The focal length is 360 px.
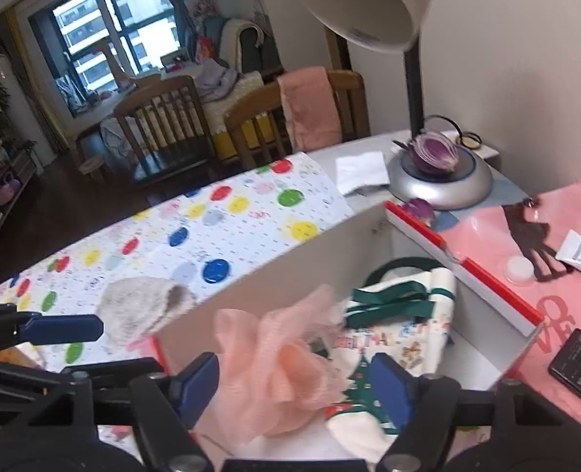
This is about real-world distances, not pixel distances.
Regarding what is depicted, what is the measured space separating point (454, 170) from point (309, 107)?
2.162ft

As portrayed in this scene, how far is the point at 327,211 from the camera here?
558mm

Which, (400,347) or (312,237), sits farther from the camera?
(312,237)

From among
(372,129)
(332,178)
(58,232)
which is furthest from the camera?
(58,232)

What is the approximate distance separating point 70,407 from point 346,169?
0.599 metres

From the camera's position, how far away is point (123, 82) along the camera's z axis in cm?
390.4

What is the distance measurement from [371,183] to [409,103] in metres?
0.146

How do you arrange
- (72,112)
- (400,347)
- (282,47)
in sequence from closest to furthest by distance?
(400,347) < (282,47) < (72,112)

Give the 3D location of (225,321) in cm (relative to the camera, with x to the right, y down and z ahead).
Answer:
(-5.8, 7.5, 31.5)

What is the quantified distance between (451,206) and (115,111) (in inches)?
67.96

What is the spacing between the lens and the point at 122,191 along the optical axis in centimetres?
259.6

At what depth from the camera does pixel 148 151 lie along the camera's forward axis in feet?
6.030

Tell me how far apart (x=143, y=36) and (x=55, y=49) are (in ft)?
4.051

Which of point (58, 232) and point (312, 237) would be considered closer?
point (312, 237)

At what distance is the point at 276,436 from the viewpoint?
309mm

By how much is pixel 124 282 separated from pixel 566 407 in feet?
1.926

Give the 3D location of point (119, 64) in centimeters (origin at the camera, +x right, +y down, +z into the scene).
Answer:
(-219.4, -227.7, 395.3)

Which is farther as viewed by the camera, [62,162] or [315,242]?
[62,162]

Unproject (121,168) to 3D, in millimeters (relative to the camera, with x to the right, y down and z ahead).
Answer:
(-1493, -625, 2954)

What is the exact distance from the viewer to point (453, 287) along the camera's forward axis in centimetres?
29.9

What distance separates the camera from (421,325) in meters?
0.294

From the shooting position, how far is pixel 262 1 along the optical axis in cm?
173.4

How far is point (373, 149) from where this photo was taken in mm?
663
